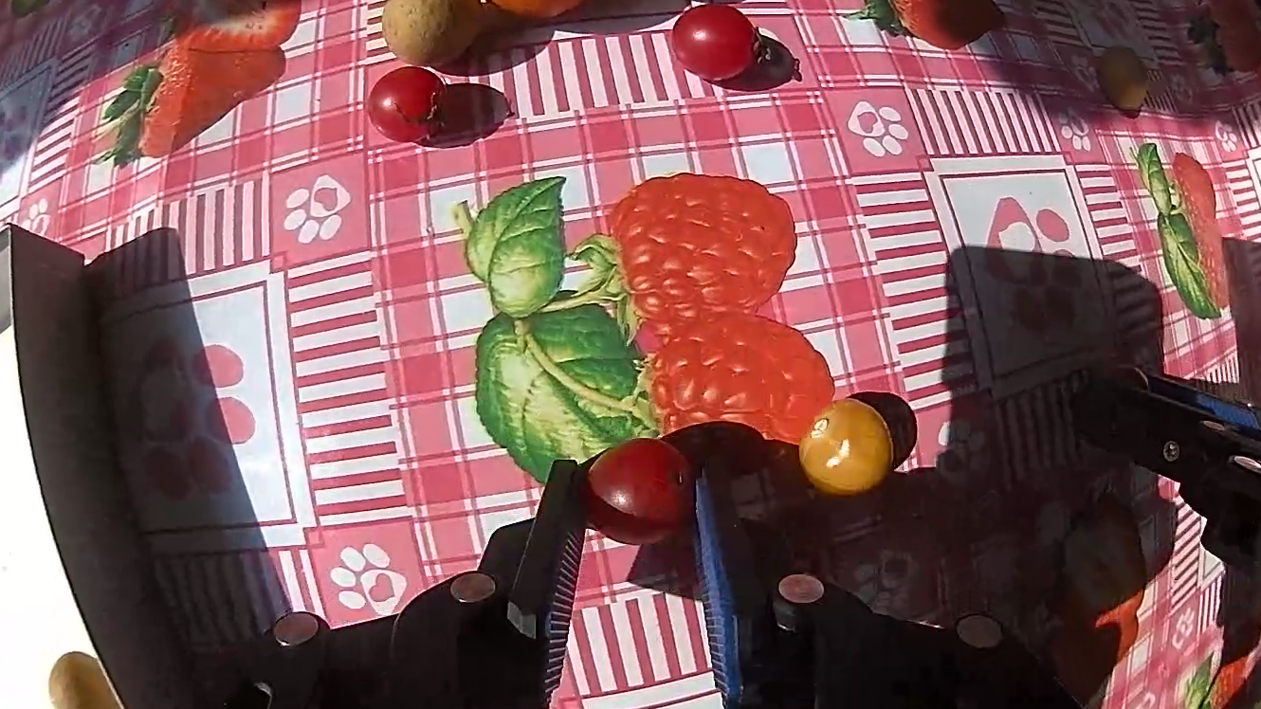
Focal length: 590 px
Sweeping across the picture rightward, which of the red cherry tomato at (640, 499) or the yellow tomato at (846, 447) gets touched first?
The red cherry tomato.
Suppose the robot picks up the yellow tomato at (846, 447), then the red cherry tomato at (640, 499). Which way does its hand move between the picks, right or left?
Left.
